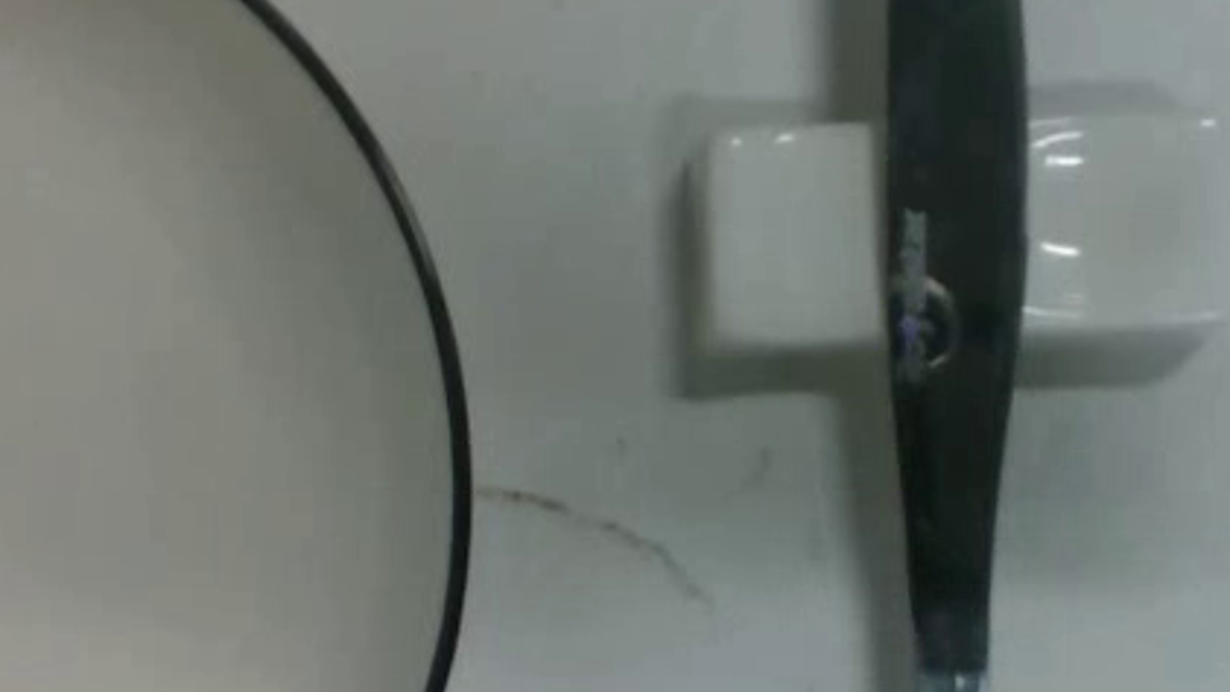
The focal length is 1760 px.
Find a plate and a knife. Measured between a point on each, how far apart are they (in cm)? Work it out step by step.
Plate: at (112, 474), depth ≈ 24.9 cm
Knife: at (956, 18), depth ≈ 22.8 cm
Offset in the image plane ≈ 12.9 cm
Depth offset = 24.9 − 22.8 = 2.1 cm
Distance = √(offset in the image plane² + depth offset²) = √(12.9² + 2.1²) = 13.1 cm
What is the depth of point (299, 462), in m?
0.248
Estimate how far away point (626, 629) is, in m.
0.249
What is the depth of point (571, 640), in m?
0.249
